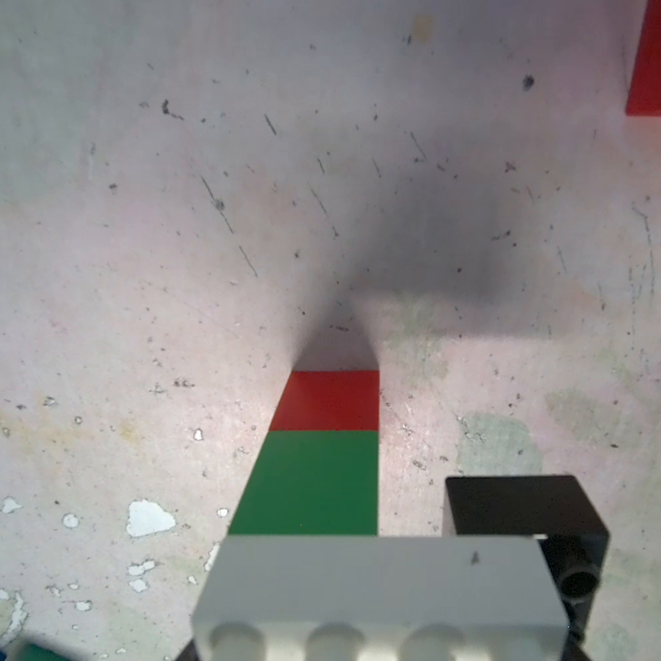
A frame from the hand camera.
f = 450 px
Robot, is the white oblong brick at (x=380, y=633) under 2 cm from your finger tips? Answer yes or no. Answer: No
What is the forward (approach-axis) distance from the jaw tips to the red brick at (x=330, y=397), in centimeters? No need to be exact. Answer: Roughly 7 cm
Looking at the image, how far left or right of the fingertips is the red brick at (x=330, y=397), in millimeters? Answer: Left: 14 mm
